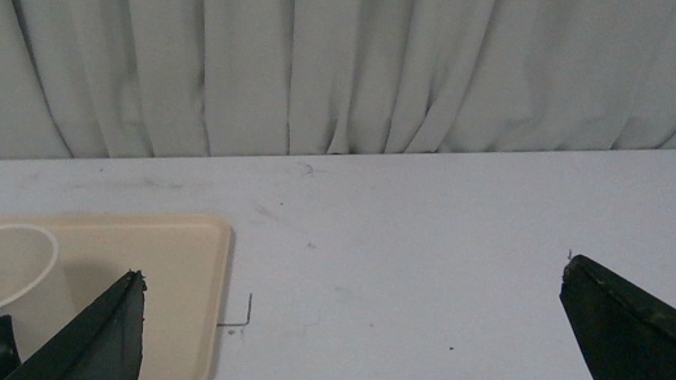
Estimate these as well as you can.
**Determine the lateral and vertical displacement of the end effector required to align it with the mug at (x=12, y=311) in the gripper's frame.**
Left: 19 cm, down: 18 cm.

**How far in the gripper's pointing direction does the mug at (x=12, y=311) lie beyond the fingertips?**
16 cm.

